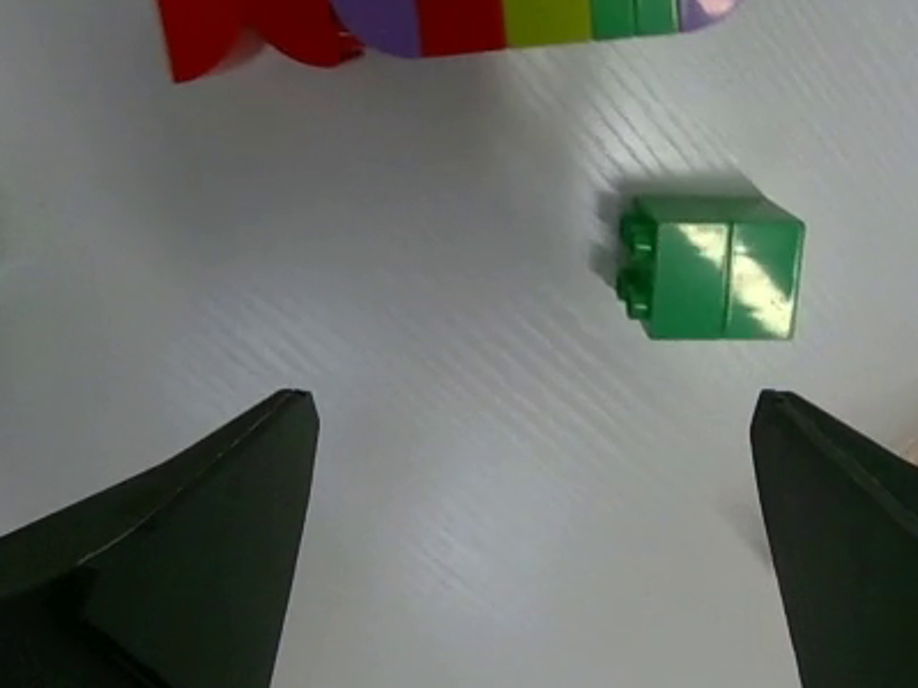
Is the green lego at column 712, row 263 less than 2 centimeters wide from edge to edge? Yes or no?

No.

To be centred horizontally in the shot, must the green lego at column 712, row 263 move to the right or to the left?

left

